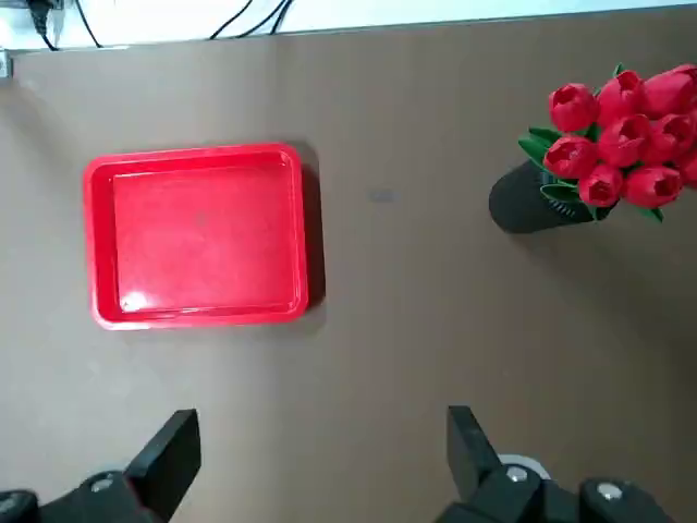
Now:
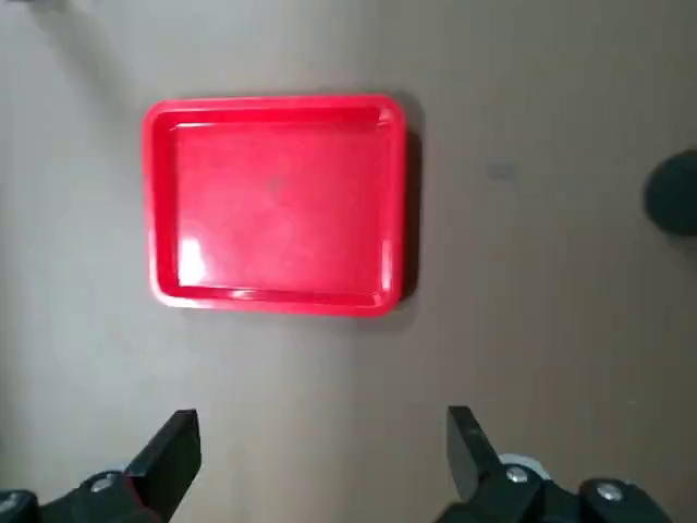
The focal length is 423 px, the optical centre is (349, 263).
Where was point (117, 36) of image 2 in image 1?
[59, 107]
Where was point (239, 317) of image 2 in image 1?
[174, 335]
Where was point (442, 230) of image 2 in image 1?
[340, 245]
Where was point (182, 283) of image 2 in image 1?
[122, 310]
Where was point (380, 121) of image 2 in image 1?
[282, 163]
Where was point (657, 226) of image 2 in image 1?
[501, 227]
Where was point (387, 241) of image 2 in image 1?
[295, 258]
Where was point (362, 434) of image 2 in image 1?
[290, 428]
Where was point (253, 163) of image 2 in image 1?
[180, 203]
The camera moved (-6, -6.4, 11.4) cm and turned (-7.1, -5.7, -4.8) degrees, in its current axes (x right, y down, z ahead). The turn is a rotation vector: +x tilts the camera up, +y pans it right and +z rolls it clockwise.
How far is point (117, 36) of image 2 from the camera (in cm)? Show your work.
Match in image 1: (59, 107)
Lens distortion: small
Without the rotation = (59, 107) rotated by (7.1, 5.7, 4.8) degrees = (119, 33)
Parallax in y = 33 - 36 = -3 px, too small to triangulate
Depth ≈ 55.3 cm
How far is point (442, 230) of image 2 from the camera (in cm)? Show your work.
Match in image 1: (340, 245)
Lens distortion: small
Without the rotation = (340, 245) rotated by (7.1, 5.7, 4.8) degrees = (386, 193)
Parallax in x = 386 - 442 = -56 px
Pixels from centre = 386 - 349 = 37 px
Depth = (focal length × move right - pixels from centre × move ahead) / parallax = (423 × (-6) - 37 × 11.4) / (-56) = (-2538 - 421.8) / (-56) = -2959.8 / (-56) = 52.9 cm
